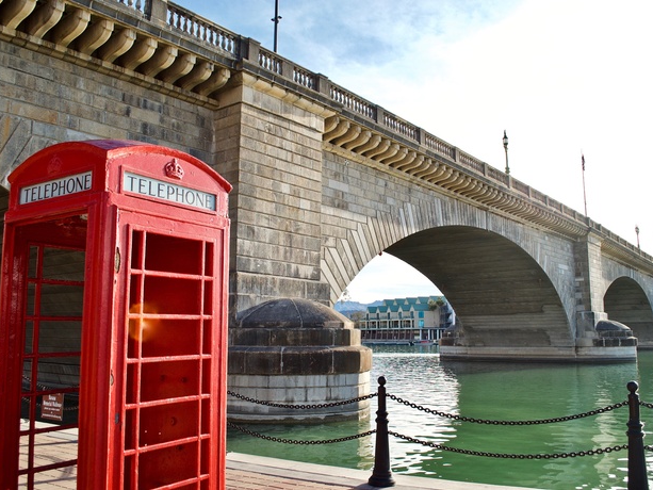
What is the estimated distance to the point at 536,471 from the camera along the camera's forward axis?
29.5 ft

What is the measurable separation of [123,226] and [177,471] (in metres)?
1.63

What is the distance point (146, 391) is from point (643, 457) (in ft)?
14.2

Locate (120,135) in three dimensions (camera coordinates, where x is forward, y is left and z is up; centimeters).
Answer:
(1219, 403, 214)

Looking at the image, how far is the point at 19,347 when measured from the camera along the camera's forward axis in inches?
154

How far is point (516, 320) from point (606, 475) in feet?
97.2

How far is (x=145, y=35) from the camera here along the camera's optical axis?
11800mm

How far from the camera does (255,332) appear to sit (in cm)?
1225

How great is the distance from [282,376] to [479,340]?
96.0ft

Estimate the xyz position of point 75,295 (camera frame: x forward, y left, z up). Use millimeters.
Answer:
(16451, 6638, -1336)

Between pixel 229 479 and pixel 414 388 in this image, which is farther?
pixel 414 388

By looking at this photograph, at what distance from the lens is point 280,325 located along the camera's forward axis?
1238 cm

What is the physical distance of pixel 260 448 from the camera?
10370 millimetres

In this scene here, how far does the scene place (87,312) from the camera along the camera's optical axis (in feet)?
11.0

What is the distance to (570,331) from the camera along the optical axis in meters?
35.1

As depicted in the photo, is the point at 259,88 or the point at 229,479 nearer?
the point at 229,479

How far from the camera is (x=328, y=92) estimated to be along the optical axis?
16.3m

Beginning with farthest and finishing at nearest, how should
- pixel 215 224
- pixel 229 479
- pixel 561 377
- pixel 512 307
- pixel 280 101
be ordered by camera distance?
pixel 512 307 > pixel 561 377 > pixel 280 101 > pixel 229 479 > pixel 215 224

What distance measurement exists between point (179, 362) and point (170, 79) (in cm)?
1032

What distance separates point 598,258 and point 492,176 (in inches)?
623

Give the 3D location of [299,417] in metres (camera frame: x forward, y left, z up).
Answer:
(12.07, 0.52, -3.37)

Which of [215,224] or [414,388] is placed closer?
[215,224]

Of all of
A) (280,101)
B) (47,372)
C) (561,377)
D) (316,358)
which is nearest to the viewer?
(316,358)
